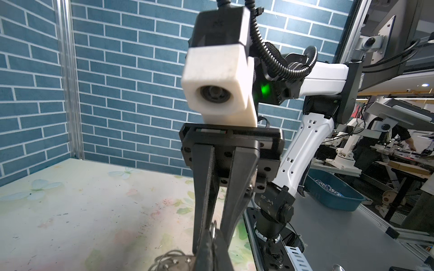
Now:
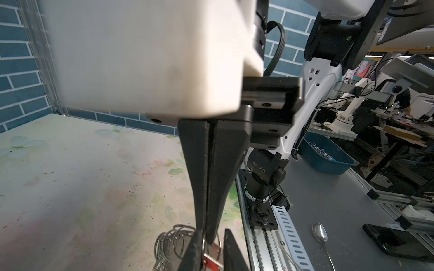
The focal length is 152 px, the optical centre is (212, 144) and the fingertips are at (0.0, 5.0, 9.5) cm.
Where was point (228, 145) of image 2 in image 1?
[242, 163]
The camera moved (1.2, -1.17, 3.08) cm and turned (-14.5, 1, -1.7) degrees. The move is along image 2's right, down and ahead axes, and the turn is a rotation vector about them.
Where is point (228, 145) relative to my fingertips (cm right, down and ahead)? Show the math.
Match in image 1: (242, 163)
Lens distortion: small, but non-square pixels can throw off triangulation
Estimated depth: about 8.8 cm
Right of the camera = (x - centre x) * depth / focal length = (228 - 212) * 8.8 / 152 = 0.9 cm
Down from the camera = (y - centre y) * depth / focal length = (145 - 144) * 8.8 / 152 = 0.1 cm
From the fingertips = (right, down, depth) - fingertips = (0.9, 0.1, 8.8) - (0.0, 5.0, 9.5) = (0.9, -4.9, -0.7) cm
Between the fingers? no
